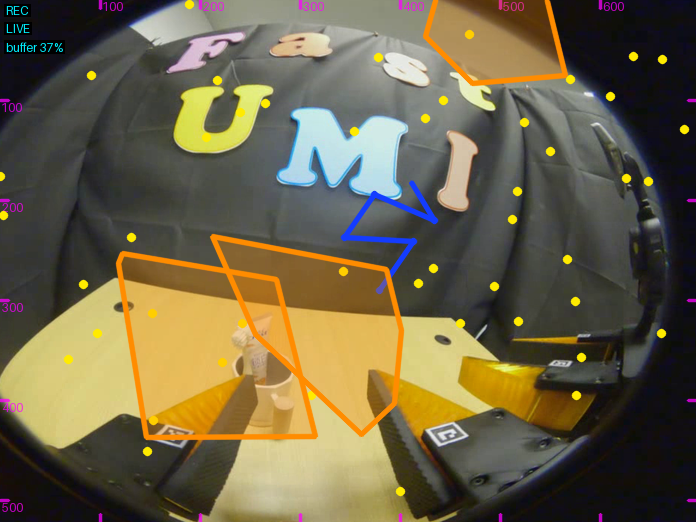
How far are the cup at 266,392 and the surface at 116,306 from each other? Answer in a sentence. The distance separating the cup at 266,392 and the surface at 116,306 is roughly 536 mm.
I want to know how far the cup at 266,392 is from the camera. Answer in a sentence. The distance from the camera to the cup at 266,392 comes out to 256 mm.
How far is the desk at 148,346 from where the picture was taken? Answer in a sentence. The camera sees the desk at 148,346 at a depth of 339 mm.
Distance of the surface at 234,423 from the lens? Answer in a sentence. By my estimate, the surface at 234,423 is 83 mm from the camera.
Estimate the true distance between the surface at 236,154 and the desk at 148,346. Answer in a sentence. The distance from the surface at 236,154 to the desk at 148,346 is 690 mm.
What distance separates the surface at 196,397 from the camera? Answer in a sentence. Measured from the camera, the surface at 196,397 is 88 mm away.
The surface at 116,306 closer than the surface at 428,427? No.
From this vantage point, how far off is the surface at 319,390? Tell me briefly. The depth of the surface at 319,390 is 390 mm.
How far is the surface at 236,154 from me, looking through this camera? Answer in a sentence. From the viewpoint of this photo, the surface at 236,154 is 654 mm away.
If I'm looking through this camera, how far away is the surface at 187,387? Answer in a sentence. By my estimate, the surface at 187,387 is 289 mm from the camera.
